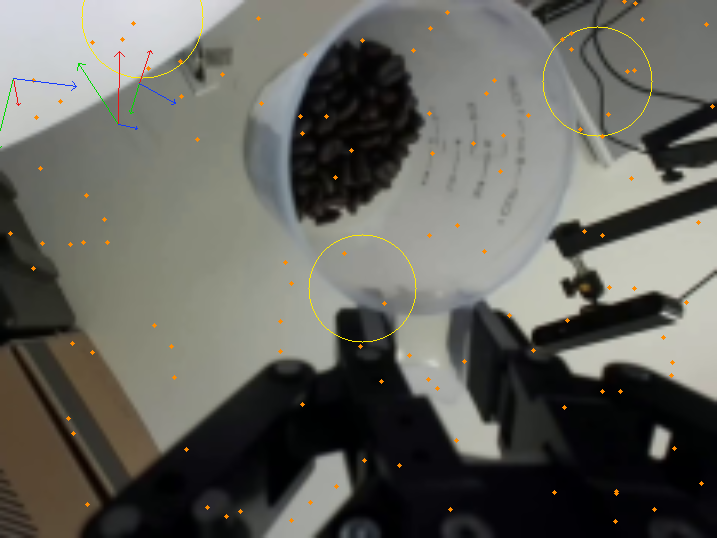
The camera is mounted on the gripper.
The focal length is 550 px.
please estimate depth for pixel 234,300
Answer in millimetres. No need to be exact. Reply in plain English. In this image, the depth of pixel 234,300 is roughly 1297 millimeters.
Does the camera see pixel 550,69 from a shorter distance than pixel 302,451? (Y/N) N.
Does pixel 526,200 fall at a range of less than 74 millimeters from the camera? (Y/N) N.
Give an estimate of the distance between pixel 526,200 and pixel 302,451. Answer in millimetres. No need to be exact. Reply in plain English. A straight line from pixel 526,200 to pixel 302,451 would be 100 millimeters long.
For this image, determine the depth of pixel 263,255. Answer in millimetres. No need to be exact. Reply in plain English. Pixel 263,255 lies at roughly 1298 millimeters from the camera.
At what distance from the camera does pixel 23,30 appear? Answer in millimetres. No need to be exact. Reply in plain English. The picture puts pixel 23,30 at a depth of 404 millimeters.
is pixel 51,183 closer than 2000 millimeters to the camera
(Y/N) Y.
